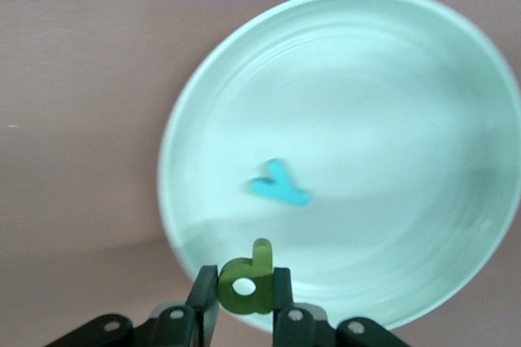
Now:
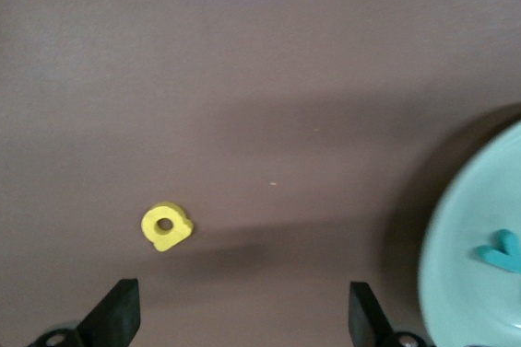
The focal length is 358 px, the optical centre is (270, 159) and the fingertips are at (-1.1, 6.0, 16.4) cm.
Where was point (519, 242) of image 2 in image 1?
[290, 169]
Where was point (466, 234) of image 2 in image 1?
[235, 166]
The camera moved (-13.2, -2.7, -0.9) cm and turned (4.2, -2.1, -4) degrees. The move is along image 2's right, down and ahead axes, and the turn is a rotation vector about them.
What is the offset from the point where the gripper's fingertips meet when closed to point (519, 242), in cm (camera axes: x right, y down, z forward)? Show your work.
In image 1: (290, 169)
Lens distortion: small
Corrected for the turn = (290, 169) rotated by (-4.2, 2.1, 4) degrees = (302, 197)
Parallax in x = 302 - 519 = -217 px
Pixels from centre = 302 - 270 = 32 px
Depth = (focal length * move right - pixels from centre * move ahead) / parallax = (358 * (-13.2) - 32 * (-0.9)) / (-217) = (-4725.6 - (-28.8)) / (-217) = -4696.8 / (-217) = 21.6 cm
Right of the camera: about 15.2 cm
Down from the camera: about 5.1 cm
Offset = (right, down, depth) - fingertips = (15.2, 5.1, 21.6) - (-1.1, 6.0, 16.4) = (16.3, -0.9, 5.2) cm
Between the fingers? no
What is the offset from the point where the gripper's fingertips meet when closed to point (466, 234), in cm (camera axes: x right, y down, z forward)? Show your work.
In image 1: (235, 166)
Lens distortion: small
Corrected for the turn = (235, 166) rotated by (-4.2, 2.1, 4) degrees = (247, 190)
Parallax in x = 247 - 466 = -219 px
Pixels from centre = 247 - 270 = -23 px
Depth = (focal length * move right - pixels from centre * move ahead) / parallax = (358 * (-13.2) - (-23) * (-0.9)) / (-219) = (-4725.6 - 20.7) / (-219) = -4746.3 / (-219) = 21.7 cm
Right of the camera = (x - centre x) * depth / focal length = (466 - 270) * 21.7 / 358 = 11.9 cm
Down from the camera = (y - centre y) * depth / focal length = (234 - 159) * 21.7 / 358 = 4.5 cm
Offset = (right, down, depth) - fingertips = (11.9, 4.5, 21.7) - (-1.1, 6.0, 16.4) = (13.0, -1.5, 5.3) cm
Between the fingers? no
